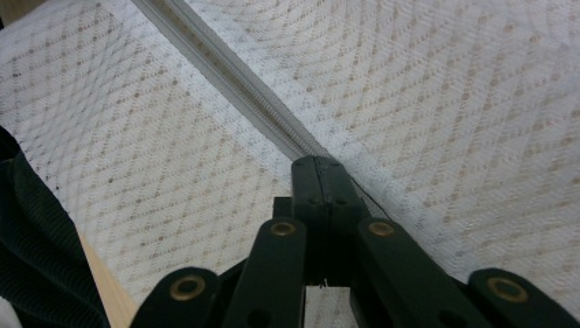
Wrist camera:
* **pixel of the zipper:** (226, 75)
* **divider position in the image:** Not in view
